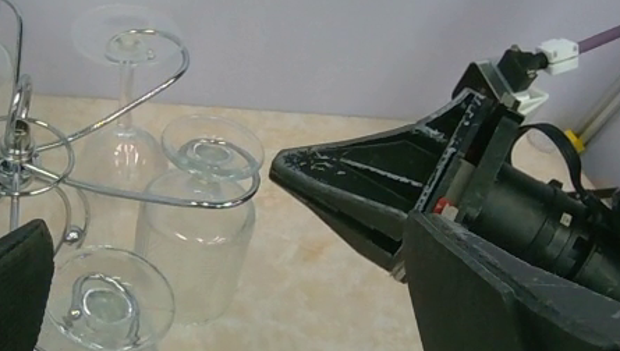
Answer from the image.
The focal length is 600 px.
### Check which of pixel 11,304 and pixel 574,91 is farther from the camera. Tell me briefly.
Probably pixel 574,91.

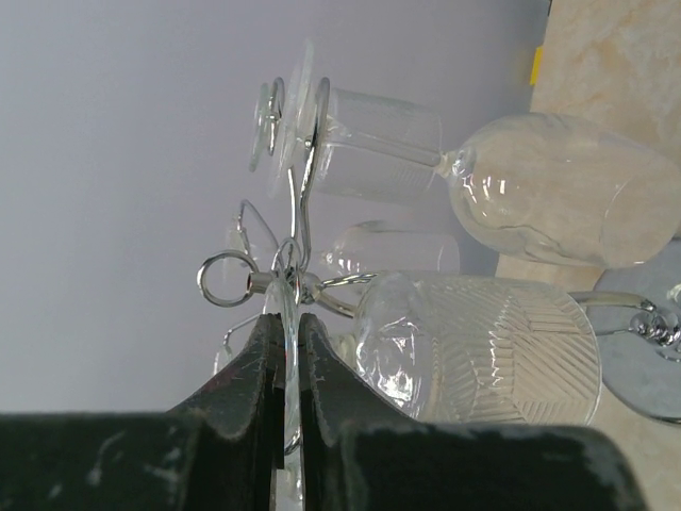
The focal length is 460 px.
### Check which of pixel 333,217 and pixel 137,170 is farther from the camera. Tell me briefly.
Probably pixel 333,217.

